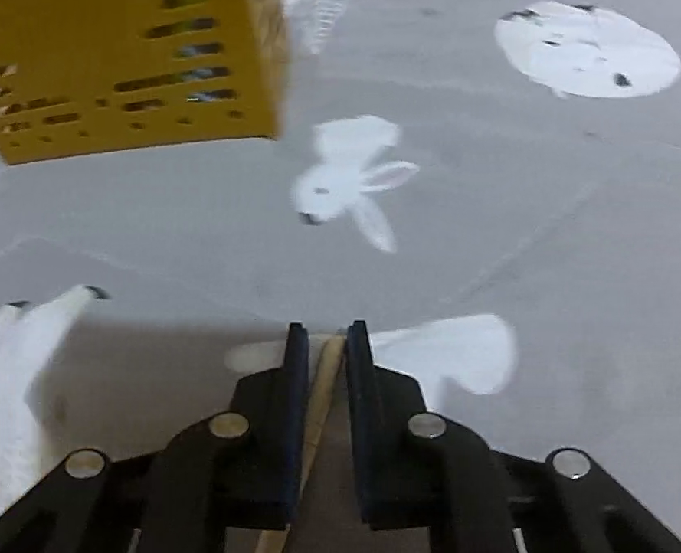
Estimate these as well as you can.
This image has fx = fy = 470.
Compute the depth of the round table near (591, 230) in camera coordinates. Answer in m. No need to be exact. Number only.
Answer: 0.15
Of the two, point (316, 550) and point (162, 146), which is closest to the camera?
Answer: point (316, 550)
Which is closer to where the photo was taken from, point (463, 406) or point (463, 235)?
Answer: point (463, 406)
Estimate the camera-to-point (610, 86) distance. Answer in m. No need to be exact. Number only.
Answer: 0.19
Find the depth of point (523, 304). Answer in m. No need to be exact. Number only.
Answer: 0.14
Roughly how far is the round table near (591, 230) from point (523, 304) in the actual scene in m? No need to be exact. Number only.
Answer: 0.04
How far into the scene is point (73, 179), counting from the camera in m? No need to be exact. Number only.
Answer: 0.18
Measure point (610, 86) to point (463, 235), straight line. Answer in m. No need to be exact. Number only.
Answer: 0.12
